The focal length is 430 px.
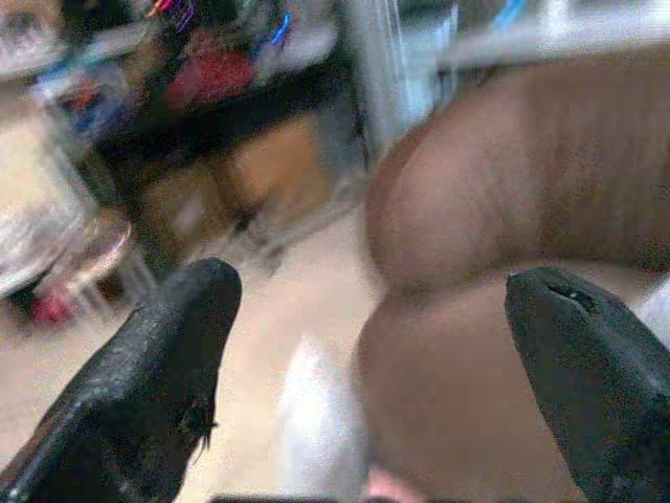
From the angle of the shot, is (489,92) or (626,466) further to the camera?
(489,92)

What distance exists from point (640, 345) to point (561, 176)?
0.80 meters

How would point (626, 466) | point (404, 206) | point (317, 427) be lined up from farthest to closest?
1. point (404, 206)
2. point (317, 427)
3. point (626, 466)

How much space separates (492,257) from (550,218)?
0.12 meters

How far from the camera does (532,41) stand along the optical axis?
3.297ft

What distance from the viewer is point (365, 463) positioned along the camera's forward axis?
0.63 metres

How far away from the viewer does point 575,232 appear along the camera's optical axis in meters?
0.78

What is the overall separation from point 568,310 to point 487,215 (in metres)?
0.77

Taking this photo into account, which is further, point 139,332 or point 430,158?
point 430,158

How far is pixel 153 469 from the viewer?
0.07 metres

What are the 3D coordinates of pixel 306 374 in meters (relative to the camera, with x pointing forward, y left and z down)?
(0.747, 0.061, 0.216)

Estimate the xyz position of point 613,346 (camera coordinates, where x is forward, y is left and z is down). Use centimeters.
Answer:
(6.6, -4.2, 1.5)

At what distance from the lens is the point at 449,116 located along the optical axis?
0.81m

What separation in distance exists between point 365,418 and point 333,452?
0.09 meters

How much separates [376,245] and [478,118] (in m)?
0.31

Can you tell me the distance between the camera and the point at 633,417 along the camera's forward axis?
0.203 ft

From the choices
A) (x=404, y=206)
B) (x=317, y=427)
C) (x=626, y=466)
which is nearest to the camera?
(x=626, y=466)

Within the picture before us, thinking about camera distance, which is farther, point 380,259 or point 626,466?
point 380,259

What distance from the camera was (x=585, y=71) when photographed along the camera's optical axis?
0.77 metres

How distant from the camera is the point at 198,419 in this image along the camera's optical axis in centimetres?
7.4

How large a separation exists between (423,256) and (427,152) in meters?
0.19

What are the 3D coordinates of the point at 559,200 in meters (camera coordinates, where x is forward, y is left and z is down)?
(0.780, -0.400, -0.093)

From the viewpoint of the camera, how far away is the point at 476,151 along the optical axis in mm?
788
